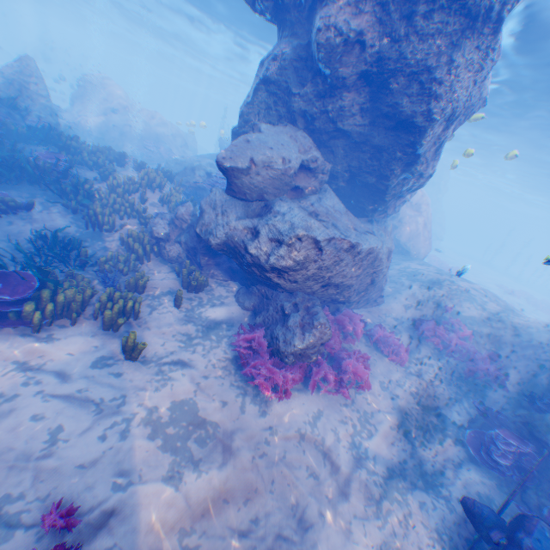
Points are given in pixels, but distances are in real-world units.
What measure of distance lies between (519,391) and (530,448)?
3.07 meters

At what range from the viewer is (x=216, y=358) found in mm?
6574

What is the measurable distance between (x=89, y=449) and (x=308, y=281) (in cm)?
567

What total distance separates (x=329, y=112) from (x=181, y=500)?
9930 millimetres

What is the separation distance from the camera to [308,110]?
28.3 ft

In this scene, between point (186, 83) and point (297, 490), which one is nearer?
point (297, 490)

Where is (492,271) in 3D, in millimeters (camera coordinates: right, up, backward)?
(35970, 639, -45406)

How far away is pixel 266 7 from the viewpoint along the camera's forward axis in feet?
26.2

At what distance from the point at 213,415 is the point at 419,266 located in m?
15.1

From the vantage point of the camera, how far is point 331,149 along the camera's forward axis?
967 centimetres

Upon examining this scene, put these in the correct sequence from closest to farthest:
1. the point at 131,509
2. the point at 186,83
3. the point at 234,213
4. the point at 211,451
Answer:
the point at 131,509 < the point at 211,451 < the point at 234,213 < the point at 186,83

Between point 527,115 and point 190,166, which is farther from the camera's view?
point 527,115

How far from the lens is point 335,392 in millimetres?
7297

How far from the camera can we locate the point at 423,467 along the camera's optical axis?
258 inches

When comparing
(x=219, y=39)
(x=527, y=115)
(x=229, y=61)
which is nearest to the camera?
(x=527, y=115)

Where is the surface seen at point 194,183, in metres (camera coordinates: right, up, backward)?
(-3.79, 4.32, -12.98)

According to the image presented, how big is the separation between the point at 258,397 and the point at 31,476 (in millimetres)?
3801

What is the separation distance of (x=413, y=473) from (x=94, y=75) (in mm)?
33948

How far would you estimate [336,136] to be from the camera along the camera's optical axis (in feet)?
30.0

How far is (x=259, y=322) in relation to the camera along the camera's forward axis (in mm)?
7703

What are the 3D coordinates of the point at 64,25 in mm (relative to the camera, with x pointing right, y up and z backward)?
(-40758, 48426, -53344)

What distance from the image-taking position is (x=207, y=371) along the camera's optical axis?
6137 millimetres
